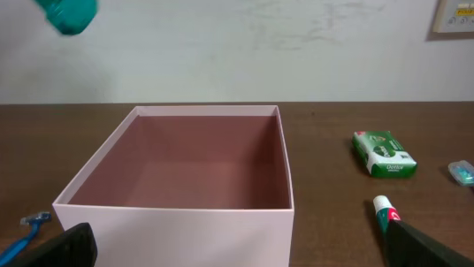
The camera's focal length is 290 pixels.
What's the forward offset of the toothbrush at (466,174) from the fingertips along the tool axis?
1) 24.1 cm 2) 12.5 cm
1) 24.1 cm
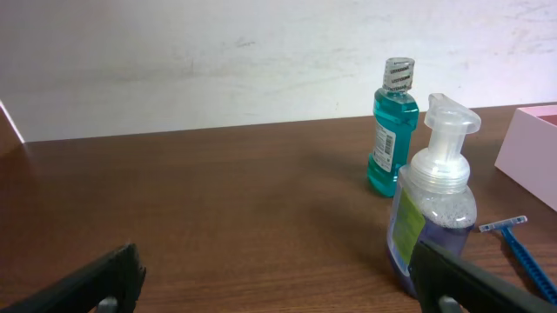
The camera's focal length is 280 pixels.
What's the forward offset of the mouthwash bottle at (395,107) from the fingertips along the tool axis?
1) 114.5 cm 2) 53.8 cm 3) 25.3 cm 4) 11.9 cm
3) 25.3 cm
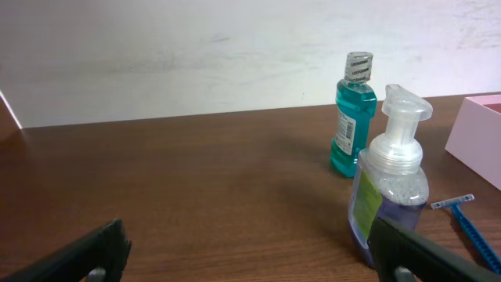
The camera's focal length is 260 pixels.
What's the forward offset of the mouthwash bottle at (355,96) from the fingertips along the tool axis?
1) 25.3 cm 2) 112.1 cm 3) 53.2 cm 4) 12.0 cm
1) 25.3 cm
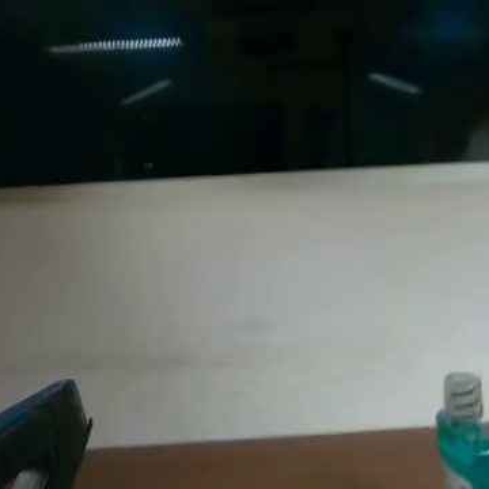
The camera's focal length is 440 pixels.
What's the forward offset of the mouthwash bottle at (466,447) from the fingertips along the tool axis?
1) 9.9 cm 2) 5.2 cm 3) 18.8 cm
3) 18.8 cm
